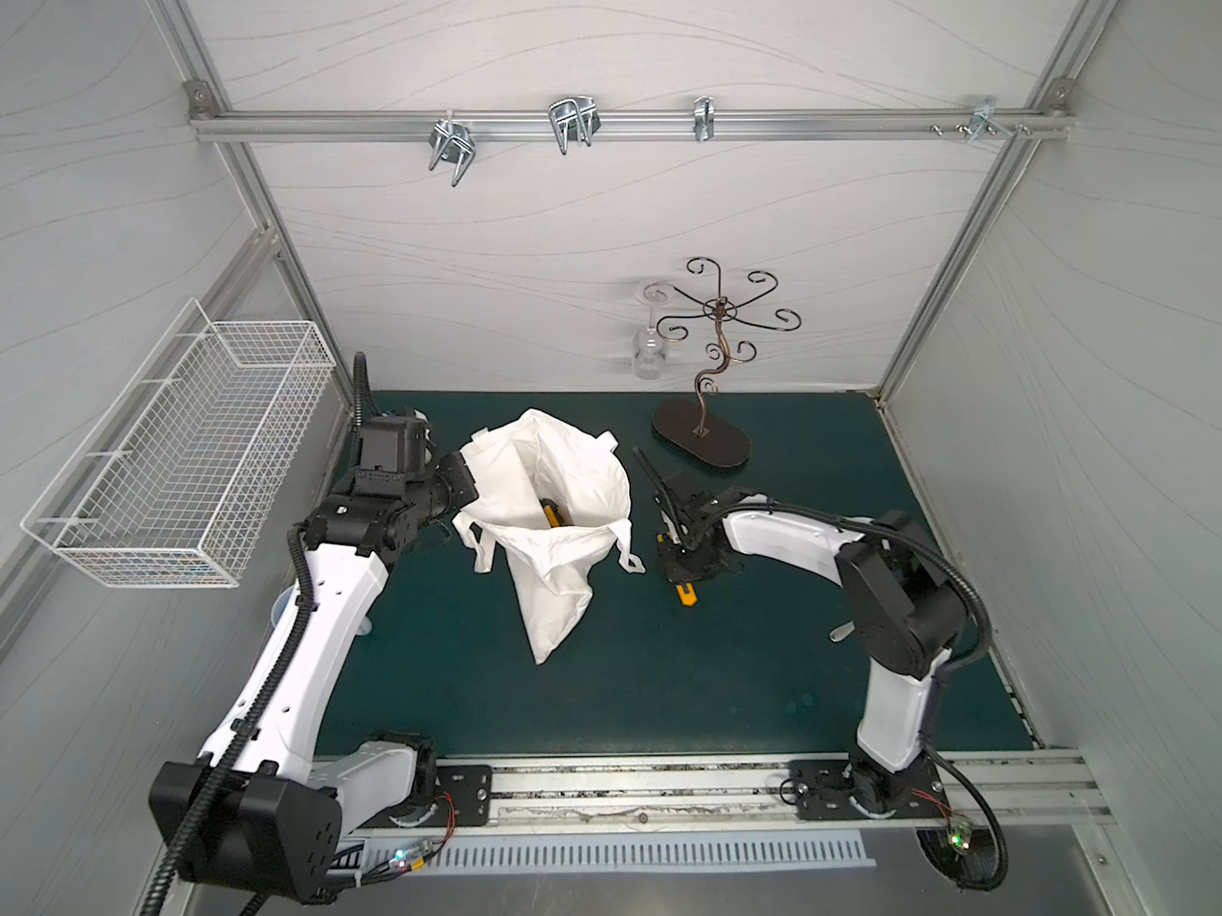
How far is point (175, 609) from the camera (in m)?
0.745
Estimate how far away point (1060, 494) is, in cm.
81.0
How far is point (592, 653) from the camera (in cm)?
89.1
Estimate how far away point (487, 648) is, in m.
0.864
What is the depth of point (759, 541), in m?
0.652
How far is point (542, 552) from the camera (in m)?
0.705
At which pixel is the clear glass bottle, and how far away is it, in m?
(650, 350), 1.016 m
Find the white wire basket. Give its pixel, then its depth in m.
(178, 484), 0.695 m
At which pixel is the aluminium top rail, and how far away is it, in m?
(964, 123), 0.804 m
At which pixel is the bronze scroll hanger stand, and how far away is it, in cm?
(681, 425), 116.2 cm
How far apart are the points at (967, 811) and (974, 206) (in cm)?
92.5
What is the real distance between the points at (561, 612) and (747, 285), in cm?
61.9
